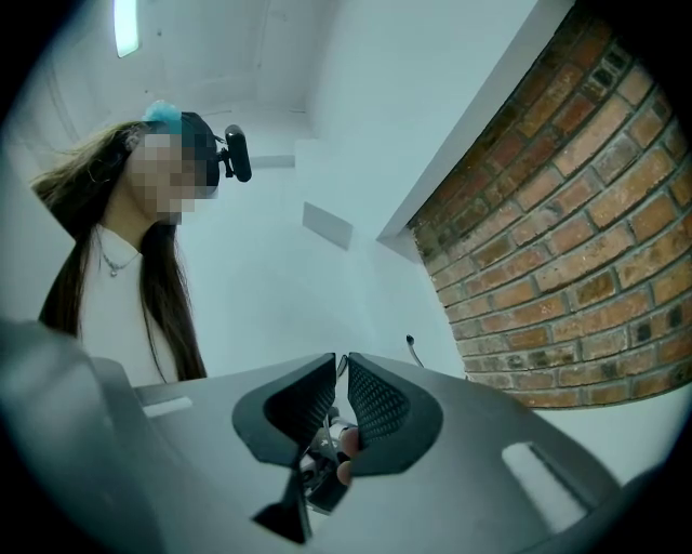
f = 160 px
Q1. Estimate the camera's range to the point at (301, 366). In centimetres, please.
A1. 8 cm

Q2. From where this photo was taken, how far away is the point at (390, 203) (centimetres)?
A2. 46 cm

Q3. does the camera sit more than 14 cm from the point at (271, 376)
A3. nope

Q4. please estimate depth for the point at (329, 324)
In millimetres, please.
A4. 575 mm

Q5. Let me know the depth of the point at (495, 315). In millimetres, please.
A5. 339 mm

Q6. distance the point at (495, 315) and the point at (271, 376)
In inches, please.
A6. 20 in

